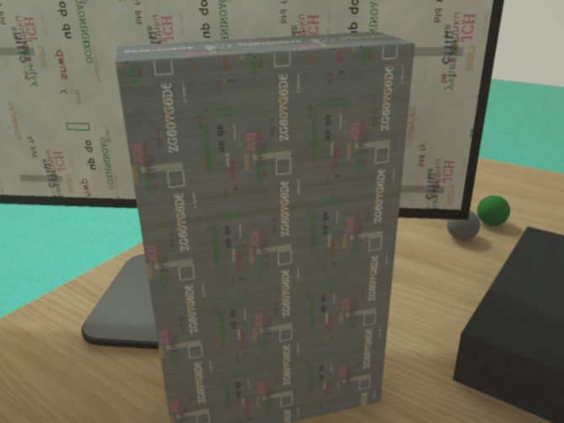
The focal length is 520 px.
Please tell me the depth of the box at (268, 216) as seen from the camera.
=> Approx. 35.2 centimeters.
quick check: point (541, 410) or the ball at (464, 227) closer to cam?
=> Point (541, 410).
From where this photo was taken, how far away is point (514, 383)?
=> Approx. 44.8 centimeters.
